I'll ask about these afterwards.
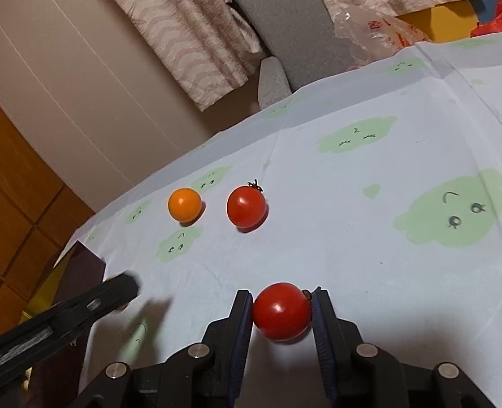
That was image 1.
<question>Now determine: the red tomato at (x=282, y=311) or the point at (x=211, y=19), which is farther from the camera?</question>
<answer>The point at (x=211, y=19)</answer>
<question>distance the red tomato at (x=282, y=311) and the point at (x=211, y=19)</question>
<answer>Approx. 1.024 m</answer>
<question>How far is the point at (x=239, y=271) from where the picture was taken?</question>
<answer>Approx. 0.182 m</answer>
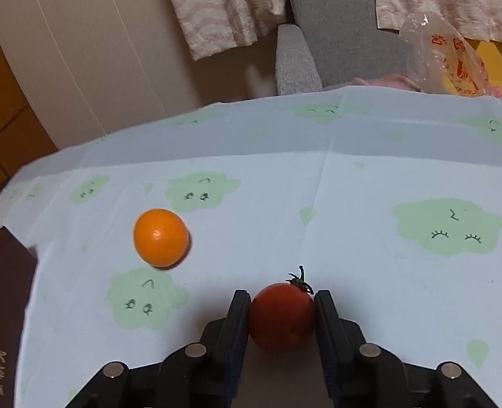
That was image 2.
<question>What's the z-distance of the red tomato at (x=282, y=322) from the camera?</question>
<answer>Approx. 0.099 m</answer>
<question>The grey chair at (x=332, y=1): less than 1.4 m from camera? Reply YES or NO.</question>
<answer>YES</answer>
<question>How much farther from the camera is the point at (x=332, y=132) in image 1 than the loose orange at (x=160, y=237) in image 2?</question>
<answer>0.083 m</answer>
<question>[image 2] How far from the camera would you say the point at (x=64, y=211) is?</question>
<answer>Approx. 0.274 m</answer>
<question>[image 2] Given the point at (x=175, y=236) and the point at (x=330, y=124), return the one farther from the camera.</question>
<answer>The point at (x=330, y=124)</answer>
